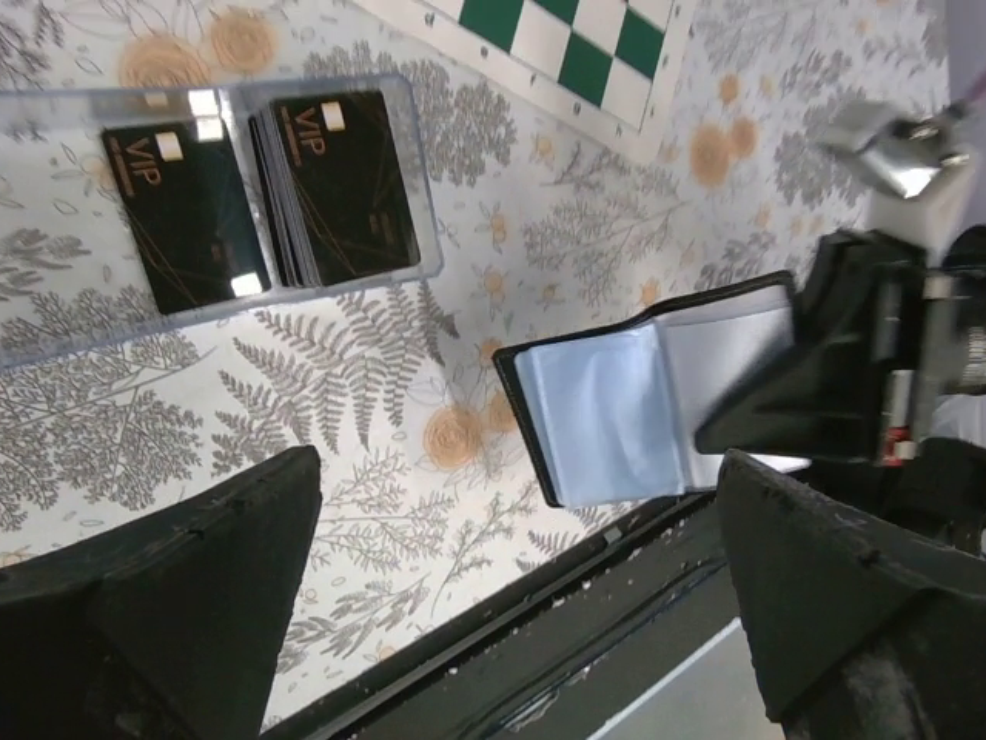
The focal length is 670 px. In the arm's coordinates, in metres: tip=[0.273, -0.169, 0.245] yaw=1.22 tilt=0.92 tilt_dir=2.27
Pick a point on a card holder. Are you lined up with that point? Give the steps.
Card holder: pixel (617, 386)
Spot straight below the gripper: (268, 370)
Gap right in the picture ~ 0.143 m
Gap up in the picture ~ -0.006 m
Picture right, in the arm's axes = (cos(yaw), sin(yaw)) = (cos(1.22), sin(1.22)) = (0.344, 0.939)
Picture up, in the arm's axes = (-sin(yaw), cos(yaw)) = (-0.939, 0.344)
Move = gap right * picture right + gap up * picture up = 0.143 * (0.344, 0.939) + (-0.006) * (-0.939, 0.344) = (0.055, 0.132) m
New position = tip + move = (0.273, -0.169) + (0.055, 0.132) = (0.328, -0.037) m
Length of the move = sqrt(0.055**2 + 0.132**2) = 0.143 m
Lined up (within 0.02 m)? 0.143 >= 0.02, so no
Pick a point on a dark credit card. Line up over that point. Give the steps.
Dark credit card: pixel (171, 161)
Spot straight below the gripper: (268, 370)
Gap right in the picture ~ -0.042 m
Gap up in the picture ~ 0.101 m
Picture right, in the arm's axes = (cos(yaw), sin(yaw)) = (cos(1.22), sin(1.22)) = (0.344, 0.939)
Picture up, in the arm's axes = (-sin(yaw), cos(yaw)) = (-0.939, 0.344)
Move = gap right * picture right + gap up * picture up = -0.042 * (0.344, 0.939) + 0.101 * (-0.939, 0.344) = (-0.109, -0.005) m
New position = tip + move = (0.273, -0.169) + (-0.109, -0.005) = (0.164, -0.174) m
Length of the move = sqrt((-0.109)**2 + (-0.005)**2) = 0.109 m
Lined up before moving (within 0.02 m)? 0.109 >= 0.02, so no
